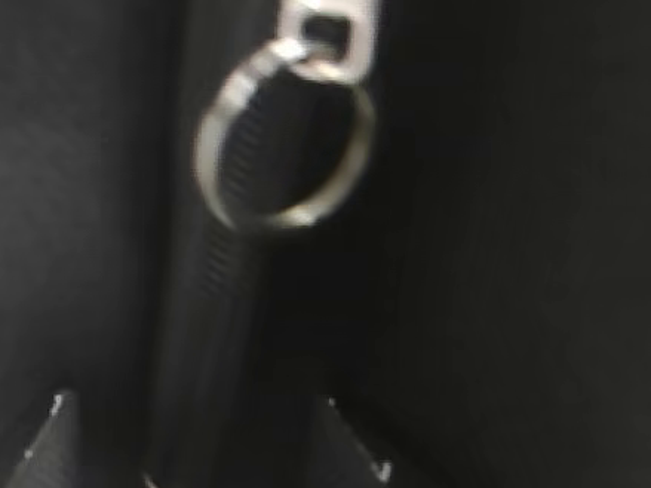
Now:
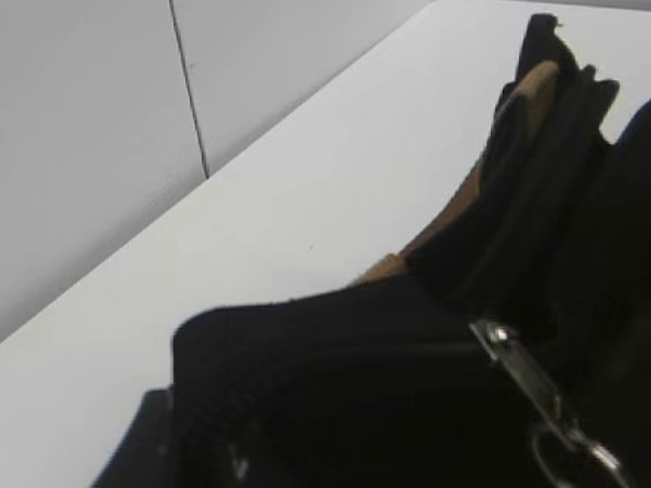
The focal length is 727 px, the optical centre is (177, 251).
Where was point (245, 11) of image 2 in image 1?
out of view
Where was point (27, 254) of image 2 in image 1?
out of view
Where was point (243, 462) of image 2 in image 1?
on the gripper
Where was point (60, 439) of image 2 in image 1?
out of view
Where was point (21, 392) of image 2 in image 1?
out of view
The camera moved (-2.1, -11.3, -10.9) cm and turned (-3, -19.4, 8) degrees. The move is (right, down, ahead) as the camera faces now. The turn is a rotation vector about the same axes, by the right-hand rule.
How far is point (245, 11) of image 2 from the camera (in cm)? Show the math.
Same point in image 1: out of view, so can't triangulate
Depth by eye ≈ 56.8 cm
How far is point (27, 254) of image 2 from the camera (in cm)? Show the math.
Same point in image 1: out of view, so can't triangulate
Depth by eye ≈ 48.3 cm
